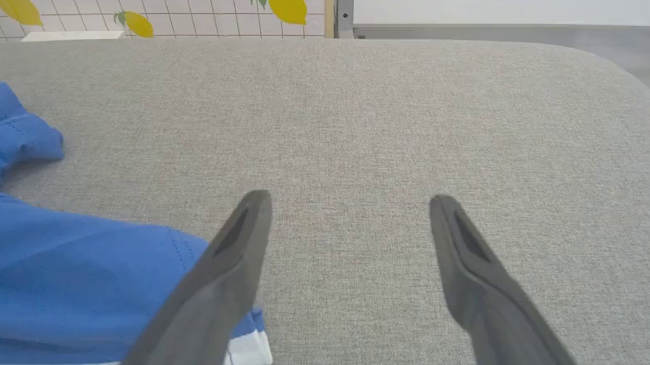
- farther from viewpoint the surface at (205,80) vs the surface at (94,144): surface at (205,80)
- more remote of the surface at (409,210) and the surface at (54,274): surface at (409,210)
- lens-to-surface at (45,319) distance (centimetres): 17.5
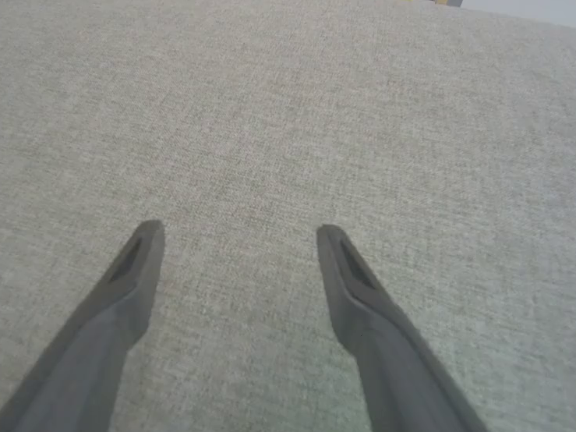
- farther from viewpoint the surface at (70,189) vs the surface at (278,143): surface at (278,143)
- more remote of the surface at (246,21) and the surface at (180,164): surface at (246,21)
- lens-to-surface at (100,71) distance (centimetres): 18.5
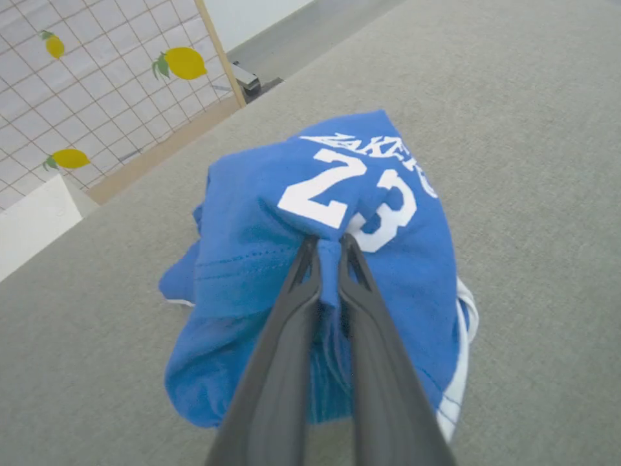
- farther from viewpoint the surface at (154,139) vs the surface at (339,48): surface at (154,139)
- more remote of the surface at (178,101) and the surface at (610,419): surface at (178,101)
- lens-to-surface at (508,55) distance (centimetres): 32.7
